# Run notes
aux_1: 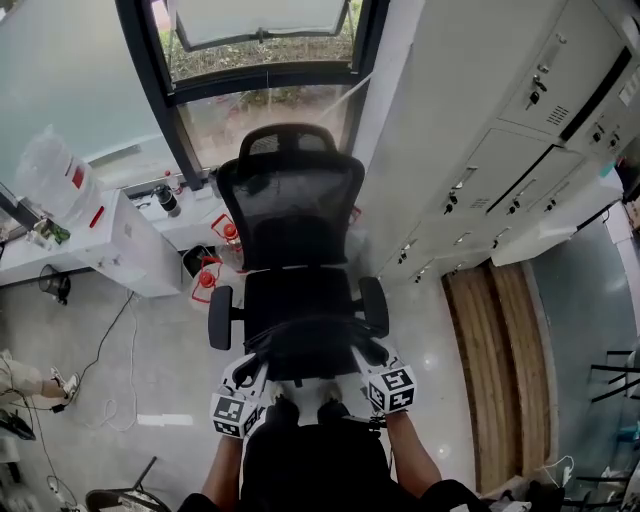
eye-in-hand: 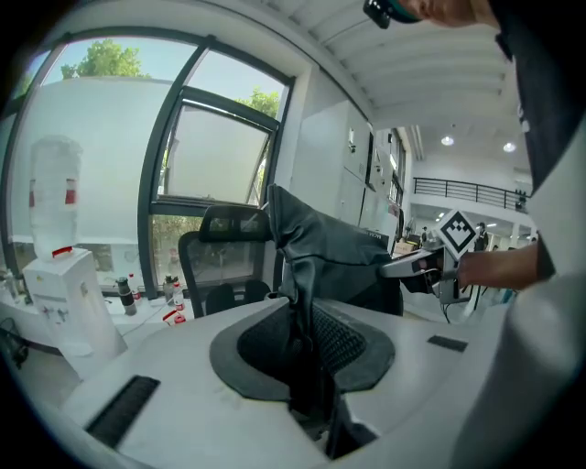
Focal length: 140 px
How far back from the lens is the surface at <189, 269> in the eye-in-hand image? 19.8 in
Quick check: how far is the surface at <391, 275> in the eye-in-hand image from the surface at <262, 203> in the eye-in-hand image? 43.7 in
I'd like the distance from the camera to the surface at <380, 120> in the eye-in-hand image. 57.7 in
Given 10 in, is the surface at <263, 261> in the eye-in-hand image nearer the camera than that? no
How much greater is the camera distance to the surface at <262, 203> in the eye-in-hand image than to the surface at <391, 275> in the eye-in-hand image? 37.9 in
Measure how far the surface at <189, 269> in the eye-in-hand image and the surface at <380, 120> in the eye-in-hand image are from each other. 104.2 in
